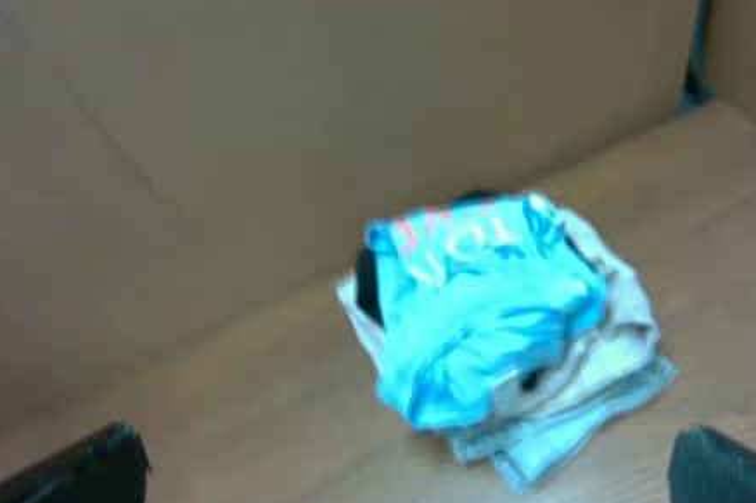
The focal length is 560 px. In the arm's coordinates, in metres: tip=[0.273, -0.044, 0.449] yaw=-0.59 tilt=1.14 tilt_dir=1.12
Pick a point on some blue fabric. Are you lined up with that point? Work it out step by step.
Blue fabric: pixel (490, 292)
Going straight down, the gripper lands: below the picture
Error right in the picture ≈ -0.018 m
Error up in the picture ≈ 0.253 m
Picture right, in the arm's axes = (cos(yaw), sin(yaw)) = (cos(-0.59), sin(-0.59)) = (0.831, -0.556)
Picture up, in the arm's axes = (-sin(yaw), cos(yaw)) = (0.556, 0.831)
Move = error right * picture right + error up * picture up = -0.018 * (0.831, -0.556) + 0.253 * (0.556, 0.831) = (0.126, 0.220) m
Target = tip + move = (0.273, -0.044) + (0.126, 0.220) = (0.399, 0.176) m
Length of the move = sqrt(0.126^2 + 0.220^2) = 0.254 m
Lined up (within 0.02 m)? 0.254 >= 0.02, so no
